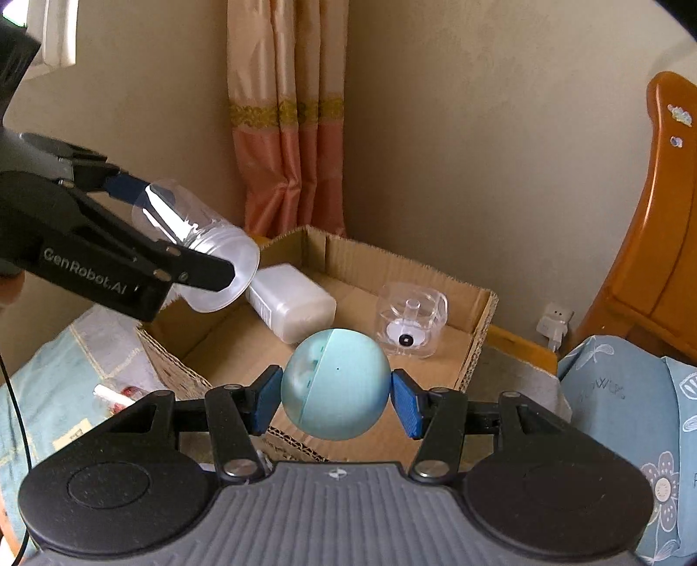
would the pale blue ball @ [335, 383] be more than 80 millimeters across
(yes/no) no
Identify the one closer to the camera: the pink curtain @ [283, 144] or the white rectangular bottle @ [292, 300]. Tell me briefly. Closer: the white rectangular bottle
Range to the pale blue ball @ [335, 383]? Give it in millimetres. Tell me briefly. It's roughly 127 millimeters from the lens.
